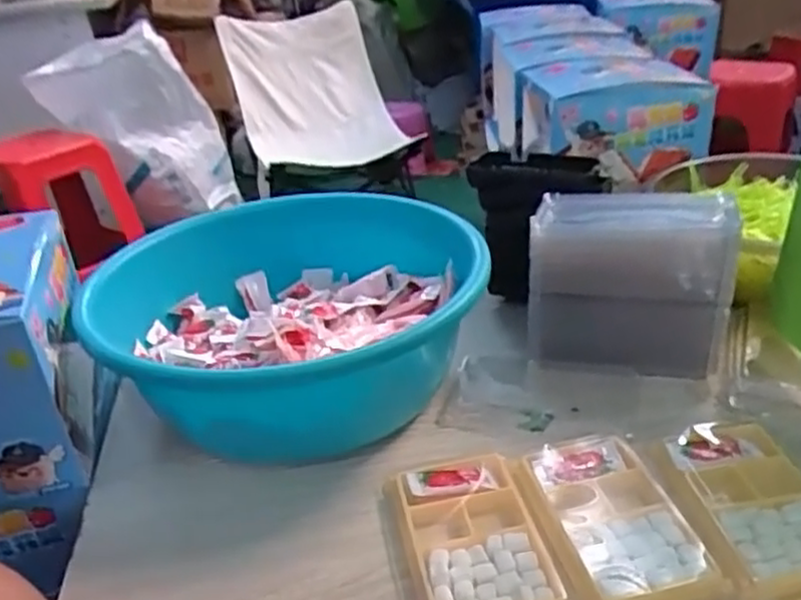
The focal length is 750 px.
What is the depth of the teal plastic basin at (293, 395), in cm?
56.1
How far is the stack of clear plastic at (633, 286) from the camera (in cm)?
58.4
